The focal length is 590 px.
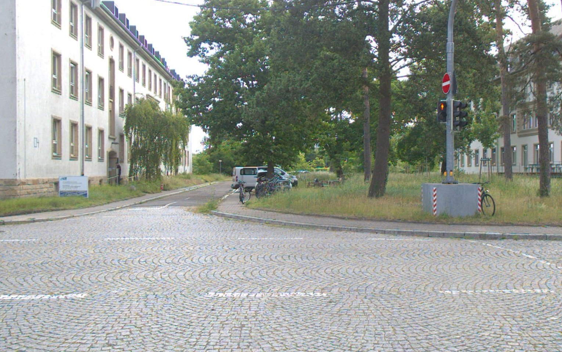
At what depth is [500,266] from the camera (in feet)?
30.4

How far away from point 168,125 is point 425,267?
39.9 metres

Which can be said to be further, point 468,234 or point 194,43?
point 194,43

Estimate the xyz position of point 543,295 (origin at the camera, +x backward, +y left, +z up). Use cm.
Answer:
(-721, -326, -141)

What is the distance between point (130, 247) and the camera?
12063 millimetres

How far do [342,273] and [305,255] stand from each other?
179cm

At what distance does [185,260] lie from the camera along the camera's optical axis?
10.0 m

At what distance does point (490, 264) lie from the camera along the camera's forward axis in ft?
31.3

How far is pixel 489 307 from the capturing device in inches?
263

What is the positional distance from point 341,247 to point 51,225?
10190 mm

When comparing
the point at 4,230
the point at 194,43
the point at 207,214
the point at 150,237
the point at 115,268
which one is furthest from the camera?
the point at 194,43

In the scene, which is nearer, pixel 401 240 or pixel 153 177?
pixel 401 240

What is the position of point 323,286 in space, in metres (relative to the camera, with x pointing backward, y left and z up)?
(-7.99, -0.57, -1.41)

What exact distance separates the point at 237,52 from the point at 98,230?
67.9 ft

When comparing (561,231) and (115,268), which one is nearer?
(115,268)

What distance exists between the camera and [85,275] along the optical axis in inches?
347

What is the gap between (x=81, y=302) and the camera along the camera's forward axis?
23.4 ft

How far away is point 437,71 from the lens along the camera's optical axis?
2585cm

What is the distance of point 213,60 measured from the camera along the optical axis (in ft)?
117

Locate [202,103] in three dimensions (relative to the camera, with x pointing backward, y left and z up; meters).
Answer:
(-37.10, 4.87, 4.29)

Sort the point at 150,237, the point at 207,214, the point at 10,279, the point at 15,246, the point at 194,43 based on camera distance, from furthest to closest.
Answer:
the point at 194,43
the point at 207,214
the point at 150,237
the point at 15,246
the point at 10,279

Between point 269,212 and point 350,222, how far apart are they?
4.70m

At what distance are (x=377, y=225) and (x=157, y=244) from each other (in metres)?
6.87
